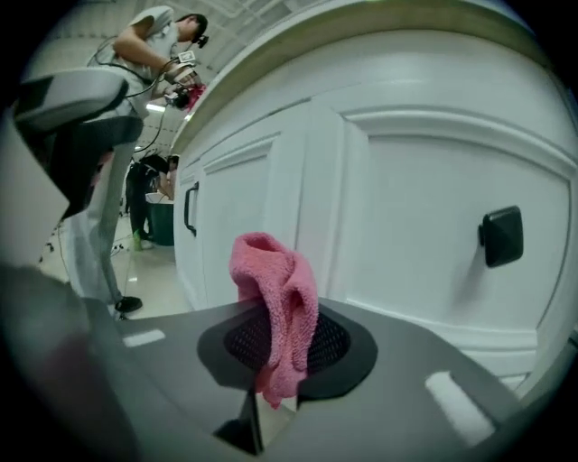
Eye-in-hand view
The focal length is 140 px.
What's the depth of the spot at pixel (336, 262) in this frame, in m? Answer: 0.099 meters.
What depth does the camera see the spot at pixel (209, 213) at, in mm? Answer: I'd estimate 235 millimeters.
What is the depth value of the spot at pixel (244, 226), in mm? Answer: It's about 168 millimeters away.
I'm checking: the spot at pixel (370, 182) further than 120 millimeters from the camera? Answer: No
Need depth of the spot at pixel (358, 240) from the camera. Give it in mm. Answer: Depth: 90 millimeters.
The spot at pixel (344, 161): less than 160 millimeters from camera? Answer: Yes
